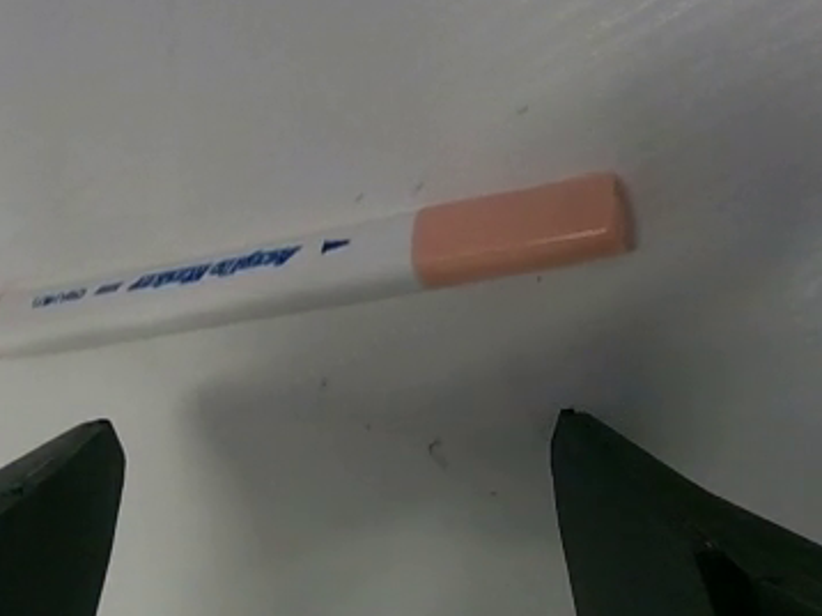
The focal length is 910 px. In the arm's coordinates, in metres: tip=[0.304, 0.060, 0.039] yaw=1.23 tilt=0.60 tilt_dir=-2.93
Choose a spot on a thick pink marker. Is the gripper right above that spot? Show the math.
Thick pink marker: at (570, 221)
Spot straight below the gripper: (364, 400)
Error right in the image ≈ 0.035 m
Error up in the image ≈ 0.037 m
Image right, in the arm's axes = (cos(yaw), sin(yaw)) = (cos(1.23), sin(1.23)) = (0.334, 0.942)
Image up, in the arm's axes = (-sin(yaw), cos(yaw)) = (-0.942, 0.334)
Move = error right × image right + error up × image up = 0.035 × (0.334, 0.942) + 0.037 × (-0.942, 0.334) = (-0.023, 0.045) m
Target = tip + move = (0.304, 0.060) + (-0.023, 0.045) = (0.281, 0.105) m
Length of the move = √((-0.023)² + 0.045²) = 0.051 m
Lined up (within 0.02 m)? 0.051 ≥ 0.02, so no
